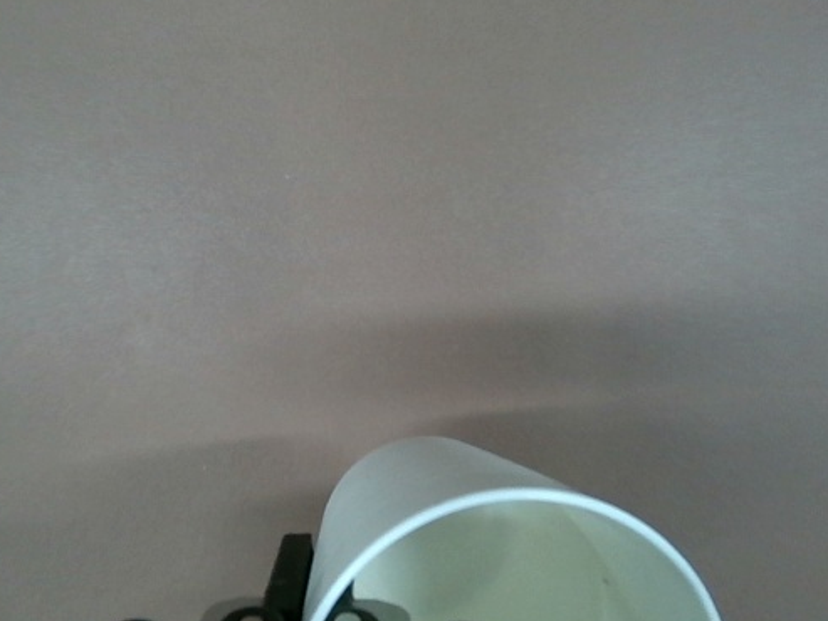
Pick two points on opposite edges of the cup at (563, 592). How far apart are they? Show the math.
Physical span ≈ 7.5 cm
Endpoints: (308, 592), (707, 592)
Span in the image = 707 - 308 = 399 px
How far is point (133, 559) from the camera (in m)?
0.249
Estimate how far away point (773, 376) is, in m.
0.253
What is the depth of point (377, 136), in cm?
24.1
